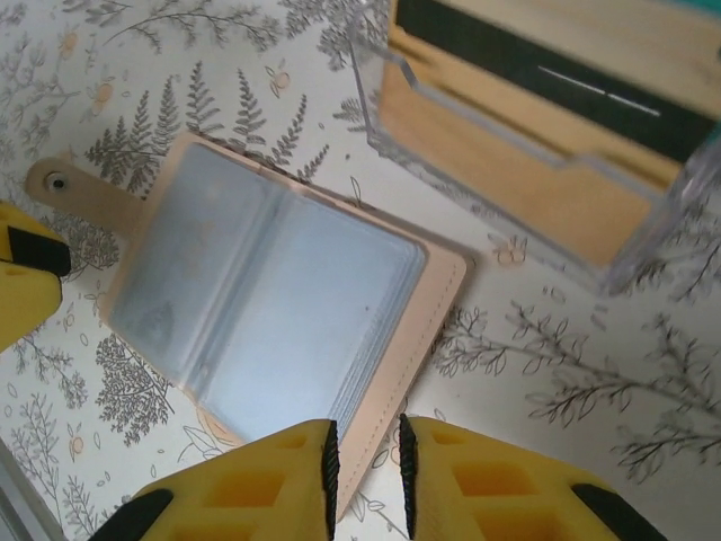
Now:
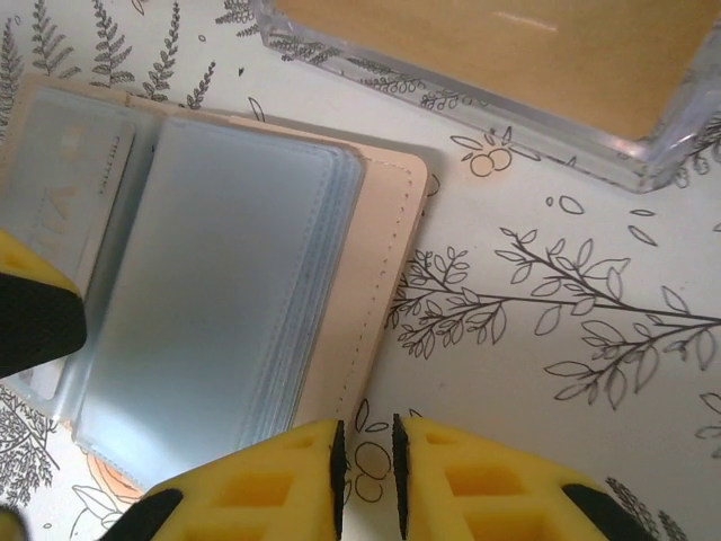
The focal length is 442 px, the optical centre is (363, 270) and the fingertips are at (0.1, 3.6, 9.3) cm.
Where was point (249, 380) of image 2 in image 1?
[329, 385]
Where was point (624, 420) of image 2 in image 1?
[569, 436]
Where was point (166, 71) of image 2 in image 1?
[290, 143]
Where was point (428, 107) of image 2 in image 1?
[475, 213]
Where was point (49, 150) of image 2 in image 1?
[196, 189]
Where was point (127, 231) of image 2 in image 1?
[248, 267]
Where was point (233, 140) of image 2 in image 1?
[339, 221]
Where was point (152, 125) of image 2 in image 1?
[278, 194]
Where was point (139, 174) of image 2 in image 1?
[262, 227]
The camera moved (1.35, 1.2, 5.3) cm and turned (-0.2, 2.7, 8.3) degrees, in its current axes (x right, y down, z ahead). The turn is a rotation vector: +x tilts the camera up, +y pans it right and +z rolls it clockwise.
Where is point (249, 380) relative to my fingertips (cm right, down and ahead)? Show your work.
Match in image 1: (329, 385)
Lens distortion: small
Without the rotation = (329, 385) rotated by (0.2, -2.7, -8.3) degrees = (325, 389)
Parallax in x = 325 − 249 = 76 px
Pixels from centre = 325 − 363 = -38 px
Depth = (focal length × move right − pixels from centre × move ahead) / parallax = (442 × 1.35 − (-38) × 5.3) / 76 = (596.7 − (-201.4)) / 76 = 798.1 / 76 = 10.5 cm
Right of the camera = (x − centre x) × depth / focal length = (249 − 363) × 10.5 / 442 = -2.7 cm
Down from the camera = (y − centre y) × depth / focal length = (380 − 270) × 10.5 / 442 = 2.6 cm
Offset = (right, down, depth) − fingertips = (-2.7, 2.6, 10.5) − (0.1, 3.6, 9.3) = (-2.8, -1.0, 1.2) cm
Between the fingers? maybe
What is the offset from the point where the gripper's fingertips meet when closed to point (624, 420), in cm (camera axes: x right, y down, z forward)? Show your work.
Match in image 1: (569, 436)
Lens distortion: small
Without the rotation = (569, 436) rotated by (0.2, -2.7, -8.3) degrees = (565, 401)
Parallax in x = 565 − 624 = -59 px
Pixels from centre = 565 − 363 = 202 px
Depth = (focal length × move right − pixels from centre × move ahead) / parallax = (442 × 1.35 − 202 × 5.3) / (-59) = (596.7 − 1070.6) / (-59) = -473.9 / (-59) = 8.0 cm
Right of the camera = (x − centre x) × depth / focal length = (624 − 363) × 8.0 / 442 = 4.7 cm
Down from the camera = (y − centre y) × depth / focal length = (420 − 270) × 8.0 / 442 = 2.7 cm
Offset = (right, down, depth) − fingertips = (4.7, 2.7, 8.0) − (0.1, 3.6, 9.3) = (4.6, -0.9, -1.3) cm
Between the fingers? maybe
